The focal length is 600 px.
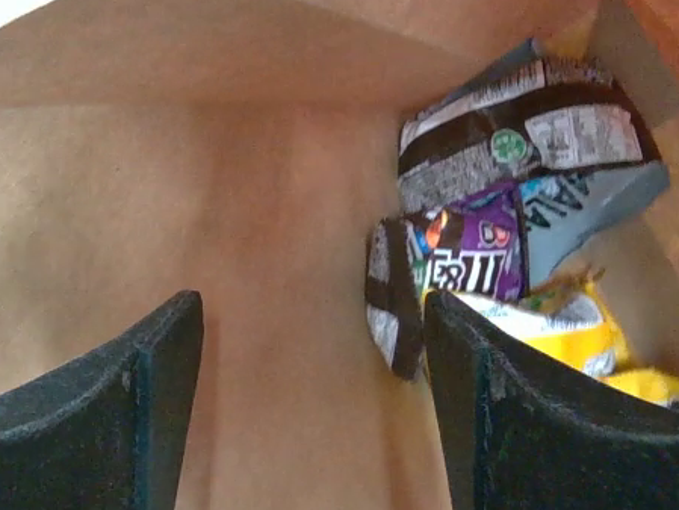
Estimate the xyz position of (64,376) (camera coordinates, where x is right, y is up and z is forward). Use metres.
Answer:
(-0.043, -0.019, 0.091)

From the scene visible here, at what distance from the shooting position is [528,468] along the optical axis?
78 mm

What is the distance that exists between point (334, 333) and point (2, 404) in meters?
0.155

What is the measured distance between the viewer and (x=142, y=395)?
9.8 centimetres

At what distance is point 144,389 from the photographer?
9.9cm

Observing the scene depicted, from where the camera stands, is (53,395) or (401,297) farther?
(401,297)

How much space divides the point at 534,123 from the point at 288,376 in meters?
0.150

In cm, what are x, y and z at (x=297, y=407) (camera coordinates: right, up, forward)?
(-1.5, -5.2, 20.5)

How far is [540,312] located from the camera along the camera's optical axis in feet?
0.850

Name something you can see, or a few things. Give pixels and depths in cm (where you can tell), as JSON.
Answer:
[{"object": "snacks", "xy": [504, 245], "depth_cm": 27.6}, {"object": "paper bag", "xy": [52, 202]}]

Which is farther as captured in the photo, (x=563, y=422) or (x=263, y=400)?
(x=263, y=400)

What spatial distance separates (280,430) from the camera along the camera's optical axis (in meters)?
0.197

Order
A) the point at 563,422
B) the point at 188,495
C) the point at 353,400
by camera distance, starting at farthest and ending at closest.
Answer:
the point at 353,400 > the point at 188,495 > the point at 563,422

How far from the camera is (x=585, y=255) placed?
0.305 m

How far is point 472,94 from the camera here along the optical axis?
10.66 inches

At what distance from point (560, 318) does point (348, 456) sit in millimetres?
106

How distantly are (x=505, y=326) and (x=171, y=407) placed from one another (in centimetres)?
15.5

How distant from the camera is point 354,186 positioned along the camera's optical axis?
0.248 metres
